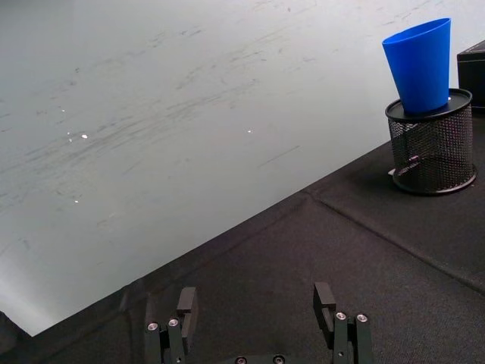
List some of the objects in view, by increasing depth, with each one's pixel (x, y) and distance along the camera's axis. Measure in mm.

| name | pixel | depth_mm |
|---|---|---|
| blue plastic cup | [417, 56] | 296 |
| black mesh pen holder | [432, 152] | 325 |

